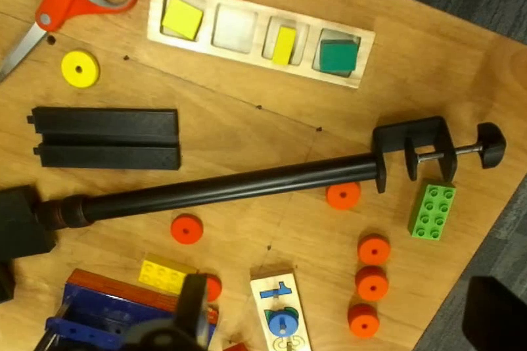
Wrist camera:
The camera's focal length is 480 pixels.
The round orange block at pixel (370, 279) — how wide is it in reality?
A. 21 mm
B. 38 mm
B. 38 mm
the yellow disc at pixel (81, 70), width
A. 26 mm
B. 38 mm
B. 38 mm
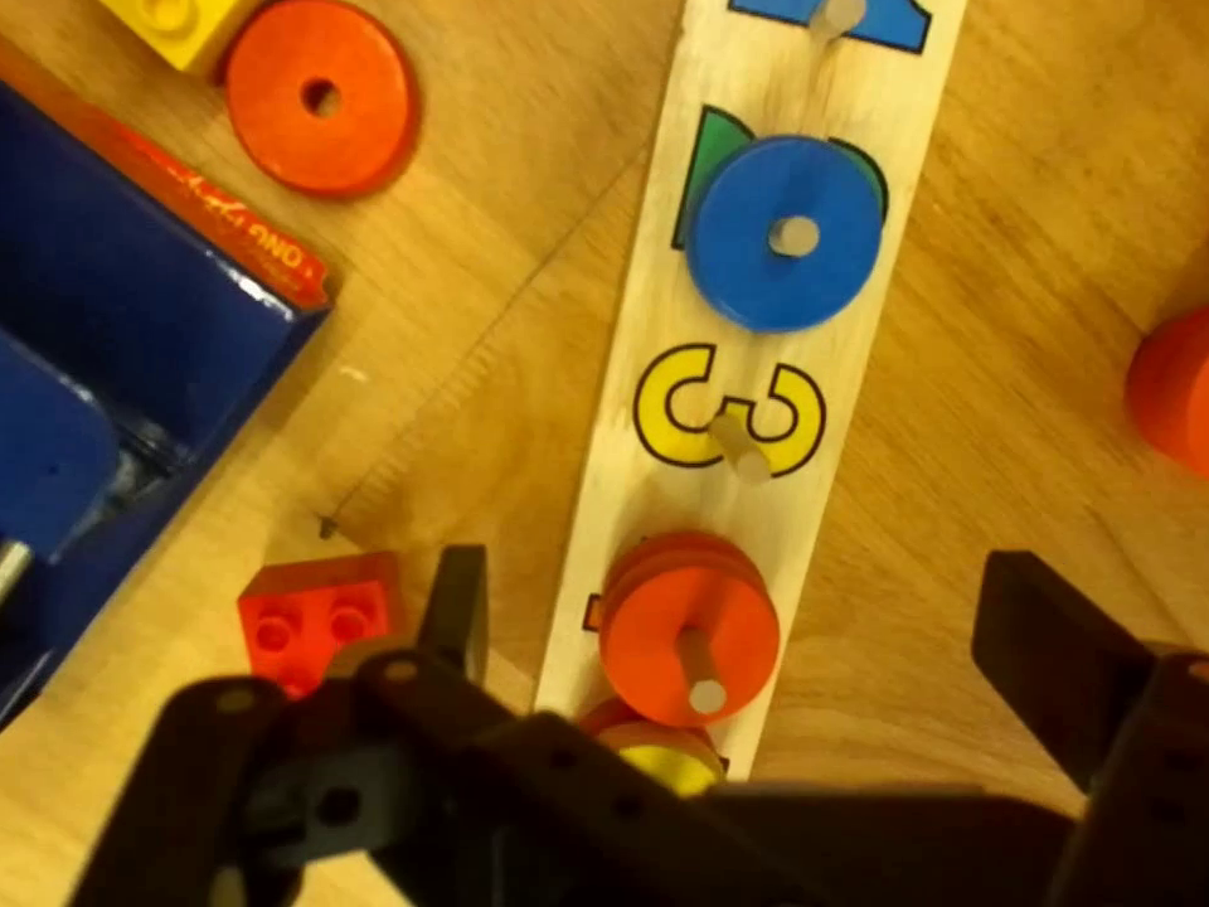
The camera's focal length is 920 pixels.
The blue disc at pixel (791, 178) — how wide is it in reality?
A. 17 mm
B. 4 mm
C. 36 mm
D. 8 mm
C. 36 mm
